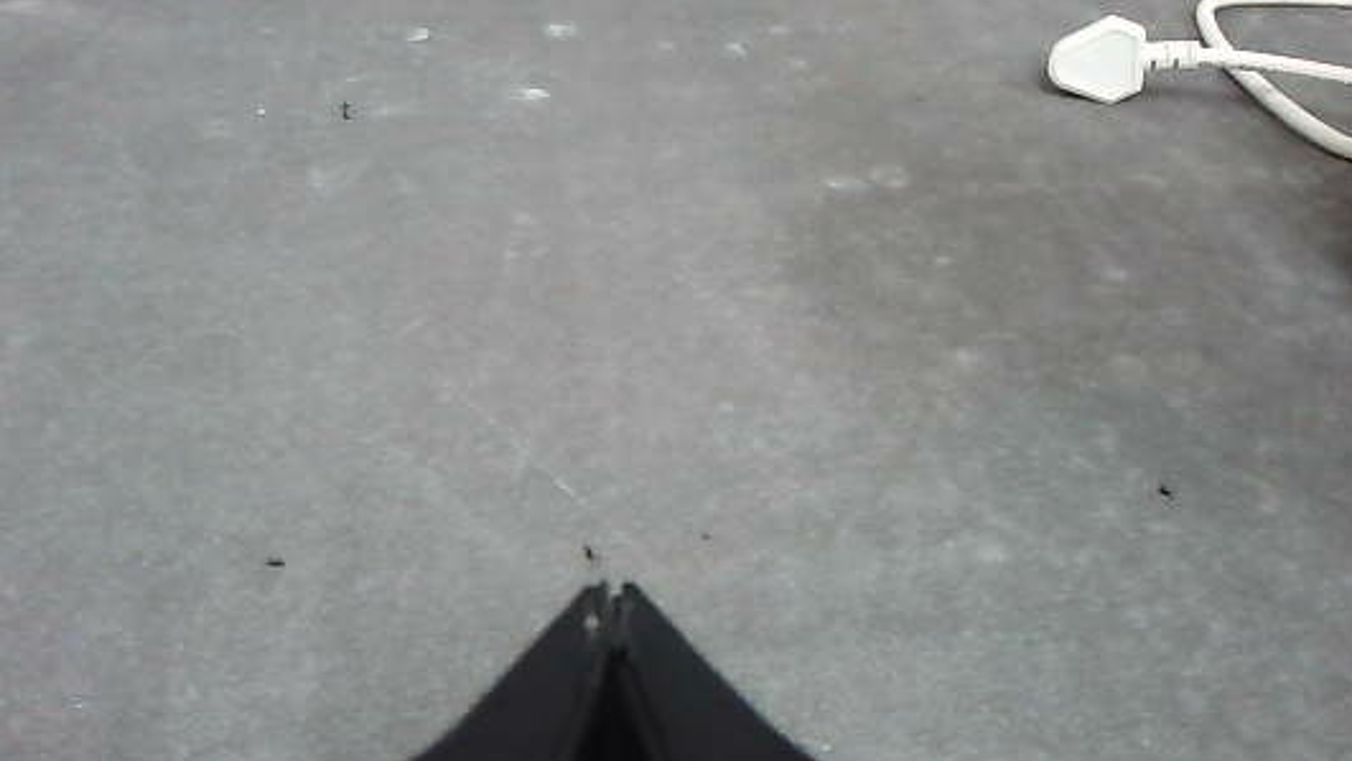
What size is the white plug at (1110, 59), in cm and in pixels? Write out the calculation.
Actual span ≈ 3.5 cm
Edges: (1058, 42), (1143, 70)
Span in the image = √((1143 − 1058)² + (70 − 42)²) = 89 px
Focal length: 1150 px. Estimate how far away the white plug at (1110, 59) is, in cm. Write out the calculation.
Distance from the camera = focal length × actual span / span in the image = 1150 × 3.5 / 89 = 45.2 cm
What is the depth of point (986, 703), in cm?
23.6
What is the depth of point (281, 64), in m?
0.480
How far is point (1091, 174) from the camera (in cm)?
41.8
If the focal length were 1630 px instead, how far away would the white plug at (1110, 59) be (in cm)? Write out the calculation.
Distance from the camera = focal length × actual span / span in the image = 1630 × 3.5 / 89 = 64.1 cm
